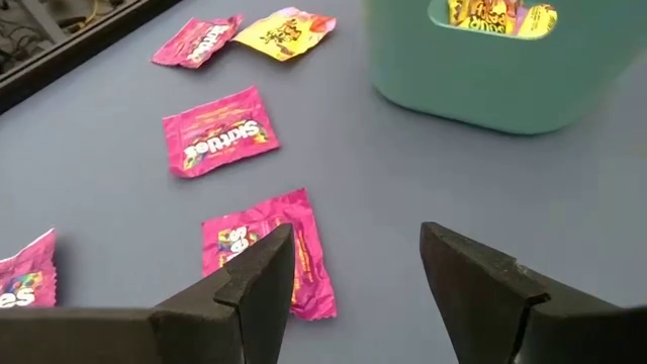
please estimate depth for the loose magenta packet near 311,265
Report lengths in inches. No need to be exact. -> It's 7 in away.
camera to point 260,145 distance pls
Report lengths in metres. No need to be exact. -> Somewhere near 0.25 m.
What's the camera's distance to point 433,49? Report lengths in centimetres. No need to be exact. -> About 20 cm.
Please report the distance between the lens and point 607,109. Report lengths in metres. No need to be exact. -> I'd estimate 0.24 m.
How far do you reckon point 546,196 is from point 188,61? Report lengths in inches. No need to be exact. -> Around 13 in, point to point.
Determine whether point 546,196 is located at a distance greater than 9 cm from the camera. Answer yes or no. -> yes
